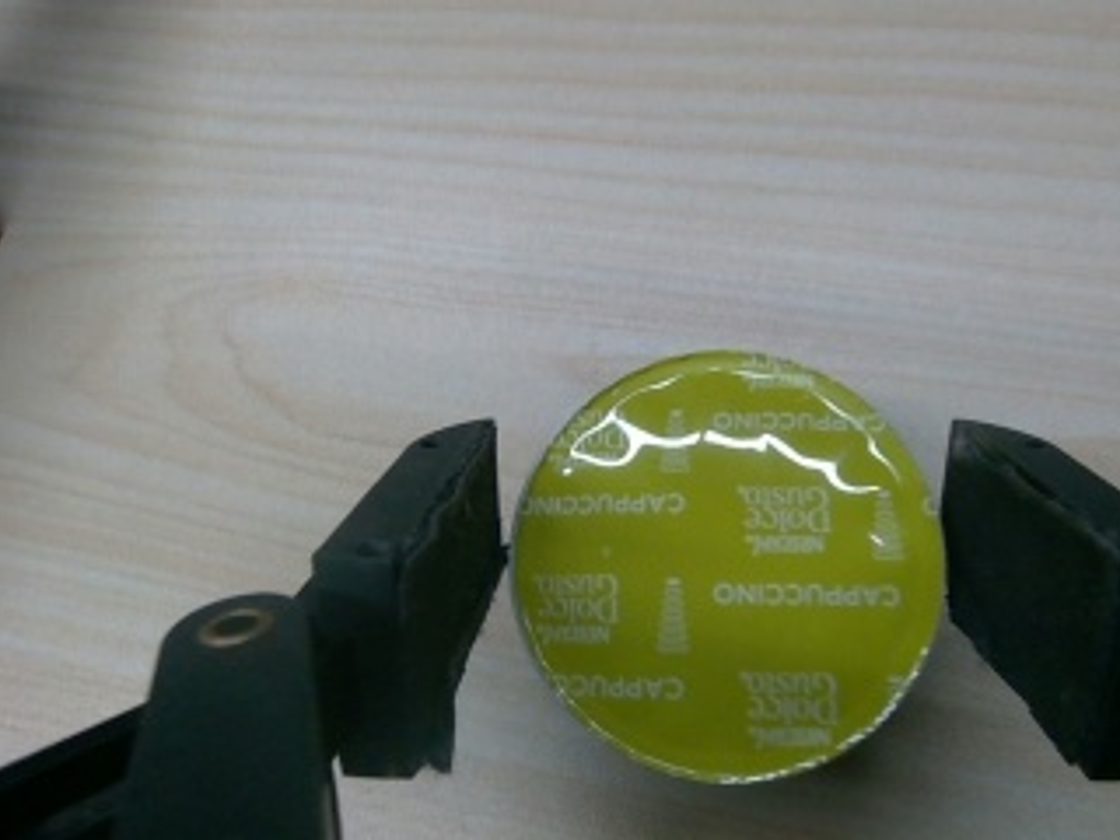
the yellow-lidded capsule span across: 44 mm
the yellow-lidded capsule depth (from camera): 76 mm
